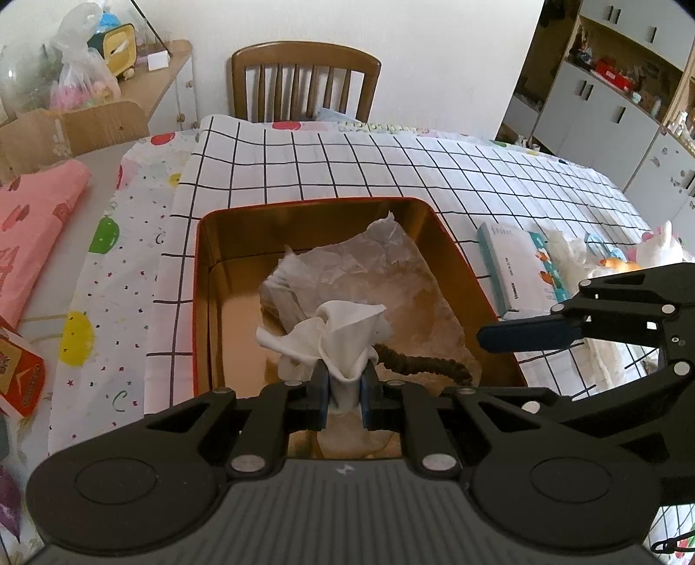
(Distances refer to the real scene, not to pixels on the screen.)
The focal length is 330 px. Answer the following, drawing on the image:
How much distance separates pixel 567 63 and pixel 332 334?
2.861 m

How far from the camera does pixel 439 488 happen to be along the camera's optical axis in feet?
0.169

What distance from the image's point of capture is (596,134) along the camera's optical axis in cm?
159.8

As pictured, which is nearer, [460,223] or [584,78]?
[460,223]

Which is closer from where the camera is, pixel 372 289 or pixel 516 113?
pixel 372 289

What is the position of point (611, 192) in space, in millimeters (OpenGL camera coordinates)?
(611, 221, -531)

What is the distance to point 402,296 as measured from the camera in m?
0.230

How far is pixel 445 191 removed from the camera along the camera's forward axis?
378 mm

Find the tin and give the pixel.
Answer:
[204, 304]

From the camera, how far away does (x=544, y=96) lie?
6.727ft

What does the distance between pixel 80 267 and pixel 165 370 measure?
0.156m

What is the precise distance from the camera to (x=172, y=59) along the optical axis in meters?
0.613

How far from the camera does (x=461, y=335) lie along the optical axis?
0.226 meters

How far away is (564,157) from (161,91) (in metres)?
2.639

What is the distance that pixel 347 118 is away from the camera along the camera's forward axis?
906mm

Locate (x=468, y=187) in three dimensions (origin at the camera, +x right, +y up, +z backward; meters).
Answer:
(0.165, 0.135, -0.395)

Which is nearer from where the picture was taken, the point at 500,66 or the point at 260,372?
the point at 260,372

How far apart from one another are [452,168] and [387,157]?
9.6 cm
